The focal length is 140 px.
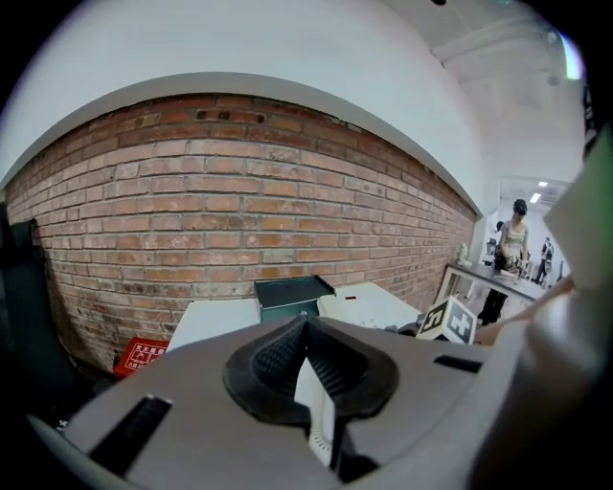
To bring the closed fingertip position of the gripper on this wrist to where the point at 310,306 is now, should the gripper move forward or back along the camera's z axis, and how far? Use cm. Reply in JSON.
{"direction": "forward", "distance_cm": 31.1}

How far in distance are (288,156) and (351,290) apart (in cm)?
60.2

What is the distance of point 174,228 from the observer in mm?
364

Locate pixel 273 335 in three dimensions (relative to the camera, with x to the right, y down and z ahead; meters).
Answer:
(-0.019, 0.053, 0.075)

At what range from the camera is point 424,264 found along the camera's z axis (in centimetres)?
91.1

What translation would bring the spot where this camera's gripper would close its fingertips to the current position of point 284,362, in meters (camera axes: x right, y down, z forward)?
(-0.022, 0.021, -0.033)

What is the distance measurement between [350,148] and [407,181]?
0.408 m

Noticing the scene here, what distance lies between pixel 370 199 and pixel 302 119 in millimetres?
424

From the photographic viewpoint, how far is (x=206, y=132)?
331 mm

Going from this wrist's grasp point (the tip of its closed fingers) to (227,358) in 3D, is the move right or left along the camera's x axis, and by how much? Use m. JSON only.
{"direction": "left", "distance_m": 0.044}

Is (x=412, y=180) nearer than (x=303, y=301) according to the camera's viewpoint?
No

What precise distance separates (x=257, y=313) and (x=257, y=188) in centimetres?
40.5

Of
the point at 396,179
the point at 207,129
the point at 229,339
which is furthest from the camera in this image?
the point at 396,179

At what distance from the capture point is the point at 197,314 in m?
0.371

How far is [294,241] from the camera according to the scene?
515mm

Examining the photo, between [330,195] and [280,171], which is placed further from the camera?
[330,195]

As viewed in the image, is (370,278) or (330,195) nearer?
(330,195)

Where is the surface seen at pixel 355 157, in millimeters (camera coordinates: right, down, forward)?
(202, -361, 525)

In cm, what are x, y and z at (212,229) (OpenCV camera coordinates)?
(-30.0, -5.0, 41.0)

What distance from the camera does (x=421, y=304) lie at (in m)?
1.079

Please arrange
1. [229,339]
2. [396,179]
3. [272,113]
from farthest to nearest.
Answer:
[396,179], [272,113], [229,339]

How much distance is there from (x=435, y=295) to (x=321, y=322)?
5.856ft

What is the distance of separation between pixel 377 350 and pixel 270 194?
0.476m

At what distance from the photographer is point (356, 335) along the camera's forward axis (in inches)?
2.90

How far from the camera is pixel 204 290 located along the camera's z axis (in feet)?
1.435

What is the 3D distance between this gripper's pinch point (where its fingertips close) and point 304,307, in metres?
0.330

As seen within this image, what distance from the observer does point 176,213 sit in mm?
358
